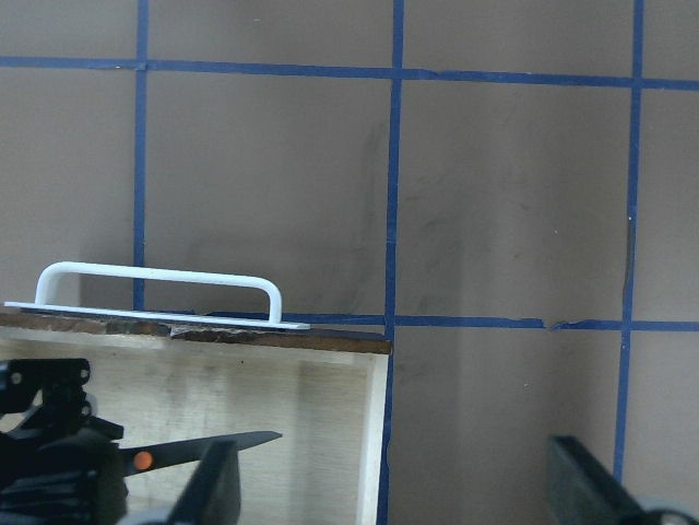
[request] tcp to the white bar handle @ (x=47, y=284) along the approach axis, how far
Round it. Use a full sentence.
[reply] The white bar handle @ (x=47, y=284) lies ahead of the gripper tips, along the gripper axis, by 8 inches.
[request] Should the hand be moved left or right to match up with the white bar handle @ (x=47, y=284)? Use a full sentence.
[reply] To bring the tool in line with the white bar handle @ (x=47, y=284), nudge it left.
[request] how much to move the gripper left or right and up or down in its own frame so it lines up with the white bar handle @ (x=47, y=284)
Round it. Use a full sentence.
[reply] In the tool frame, pointing the fingers straight at the white bar handle @ (x=47, y=284) calls for a shift of 9 inches to the left and 1 inch up.
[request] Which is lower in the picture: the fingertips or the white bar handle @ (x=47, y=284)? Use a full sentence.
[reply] In the picture, the fingertips appear lower than the white bar handle @ (x=47, y=284).
